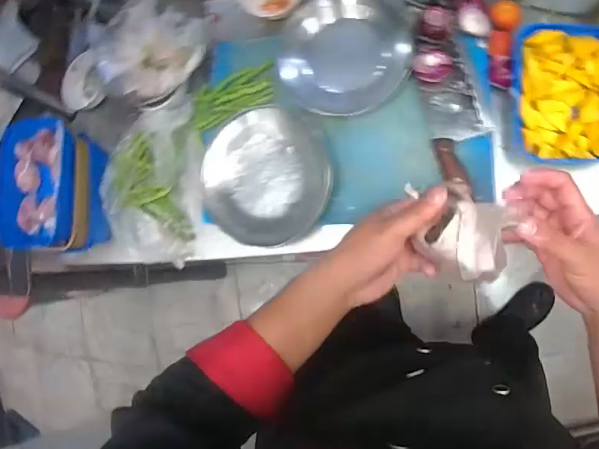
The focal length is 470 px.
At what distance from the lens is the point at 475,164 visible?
0.608 meters

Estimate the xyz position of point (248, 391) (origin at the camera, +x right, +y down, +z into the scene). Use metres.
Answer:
(-0.056, 0.155, 0.422)

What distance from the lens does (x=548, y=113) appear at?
1.896 feet

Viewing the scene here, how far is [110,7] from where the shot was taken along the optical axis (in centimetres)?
86.8

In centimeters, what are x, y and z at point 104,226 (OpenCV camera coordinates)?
(-34.8, 1.6, 77.5)

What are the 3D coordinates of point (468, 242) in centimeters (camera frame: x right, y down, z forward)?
(14.6, 1.8, 38.9)

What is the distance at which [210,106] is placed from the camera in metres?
0.739

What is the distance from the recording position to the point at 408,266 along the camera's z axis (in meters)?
0.475

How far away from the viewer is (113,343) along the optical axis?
1839 millimetres

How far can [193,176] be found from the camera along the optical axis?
76.1 centimetres

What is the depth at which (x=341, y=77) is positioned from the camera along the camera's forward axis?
0.657 metres

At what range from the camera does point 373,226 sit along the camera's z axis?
437mm
